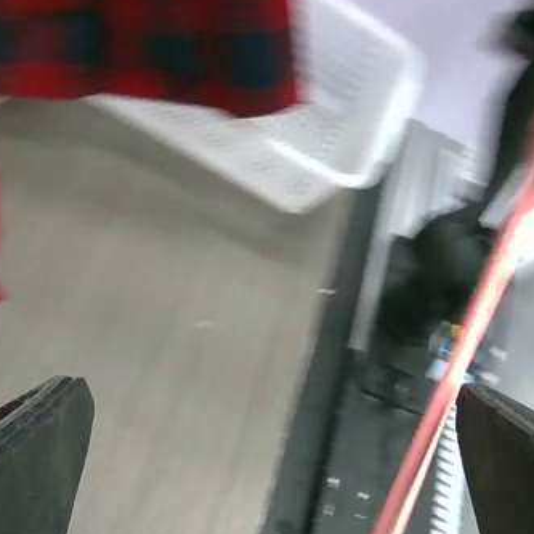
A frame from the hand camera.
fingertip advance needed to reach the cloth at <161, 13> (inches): 14.8
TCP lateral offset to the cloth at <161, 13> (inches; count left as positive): 3.3
